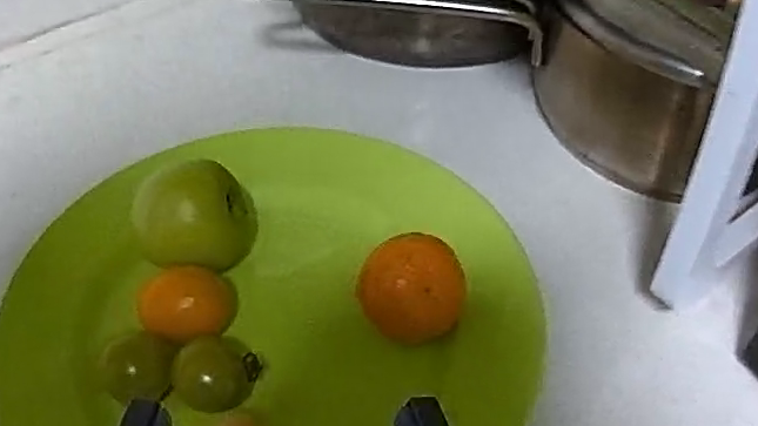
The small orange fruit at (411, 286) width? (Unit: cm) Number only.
4.0
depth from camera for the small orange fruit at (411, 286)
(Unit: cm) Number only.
26.0
